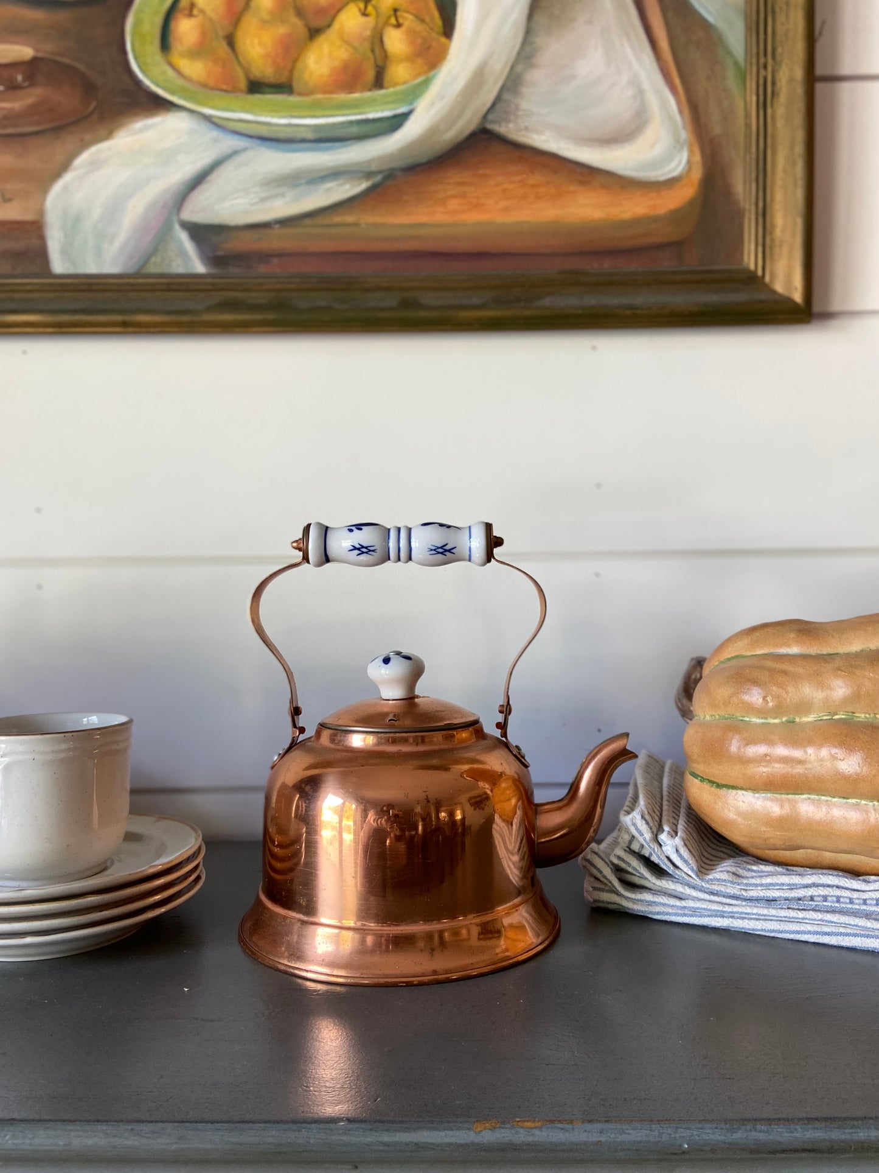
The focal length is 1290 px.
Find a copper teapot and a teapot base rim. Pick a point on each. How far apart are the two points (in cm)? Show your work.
Copper teapot: pixel (412, 811), depth ~ 66.5 cm
Teapot base rim: pixel (399, 943), depth ~ 66.2 cm
Gap across the image ~ 6.8 cm
Depth gap = 66.5 - 66.2 = 0.3 cm
Distance = sqrt(gap across the image**2 + depth gap**2) = sqrt(6.8**2 + 0.3**2) = 6.8 cm
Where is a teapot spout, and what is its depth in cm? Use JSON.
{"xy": [579, 805], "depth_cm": 73.8}
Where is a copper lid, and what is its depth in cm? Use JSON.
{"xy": [399, 716], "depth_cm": 70.2}
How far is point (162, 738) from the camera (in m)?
0.918
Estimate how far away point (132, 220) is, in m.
0.899
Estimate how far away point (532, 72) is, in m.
0.890
